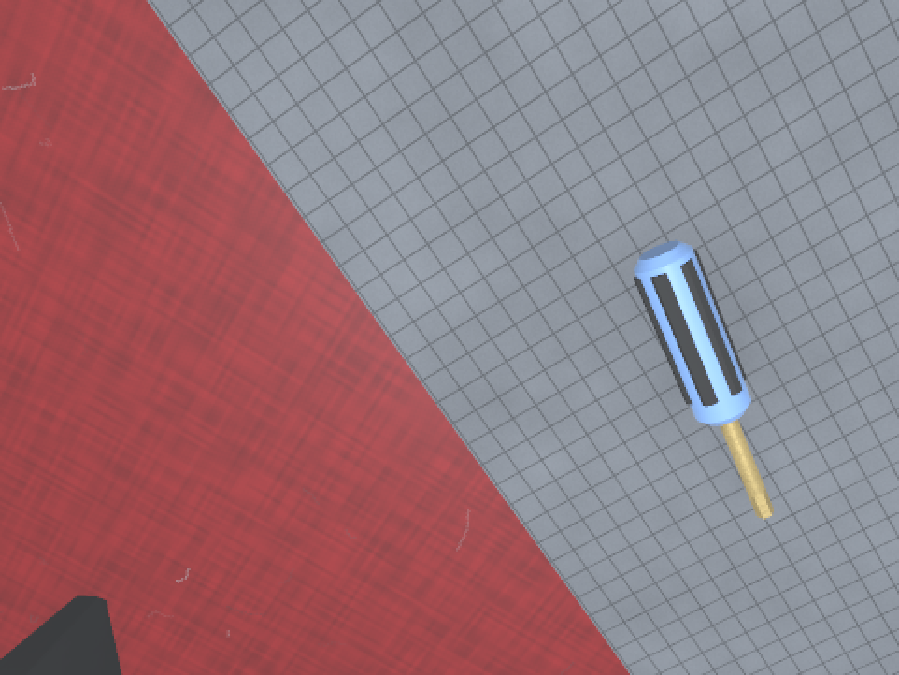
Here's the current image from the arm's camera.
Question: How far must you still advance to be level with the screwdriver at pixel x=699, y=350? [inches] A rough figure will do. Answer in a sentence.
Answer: In the gripper's forward direction, the gap from the tips to the screwdriver at pixel x=699, y=350 measures 6 in.

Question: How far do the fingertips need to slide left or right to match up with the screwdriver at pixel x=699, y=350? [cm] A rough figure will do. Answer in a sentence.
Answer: The lateral shift required before the jaws line up with the screwdriver at pixel x=699, y=350 is 5 cm right.

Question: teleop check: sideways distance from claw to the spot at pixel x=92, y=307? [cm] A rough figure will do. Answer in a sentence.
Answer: The sideways correction needed to align the end effector with the spot at pixel x=92, y=307 is 15 cm left.

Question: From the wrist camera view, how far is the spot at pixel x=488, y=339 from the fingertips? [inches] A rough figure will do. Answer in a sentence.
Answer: The spot at pixel x=488, y=339 is located 7 in from the end effector's fingertips.

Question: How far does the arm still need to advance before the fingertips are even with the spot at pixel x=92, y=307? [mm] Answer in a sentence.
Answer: Moving straight along its axis, the tool tip reaches the level of the spot at pixel x=92, y=307 after 176 mm.

